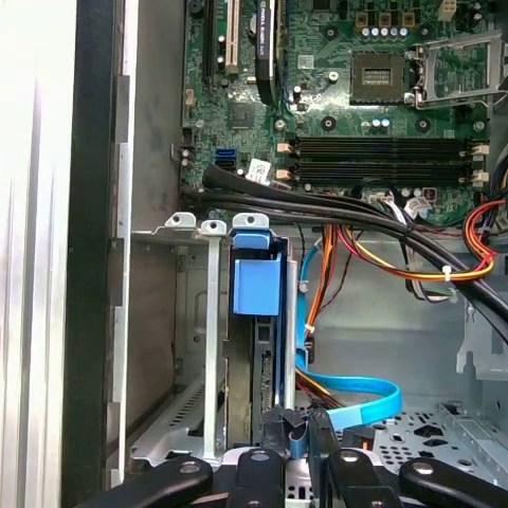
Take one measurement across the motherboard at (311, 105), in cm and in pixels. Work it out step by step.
Physical size ≈ 24.8 cm
Endpoints: (183, 100), (488, 113)
Size in the image = √((488 - 183)² + (113 - 100)²) = 305 px
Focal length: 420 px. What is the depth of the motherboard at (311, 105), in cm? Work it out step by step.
Depth = focal length × physical size / size in the image = 420 × 24.8 / 305 = 34.2 cm
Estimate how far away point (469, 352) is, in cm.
29.2
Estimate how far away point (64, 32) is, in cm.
37.6
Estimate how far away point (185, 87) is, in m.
0.350
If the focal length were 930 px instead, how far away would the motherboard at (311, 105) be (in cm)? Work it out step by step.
Depth = focal length × physical size / size in the image = 930 × 24.8 / 305 = 75.6 cm
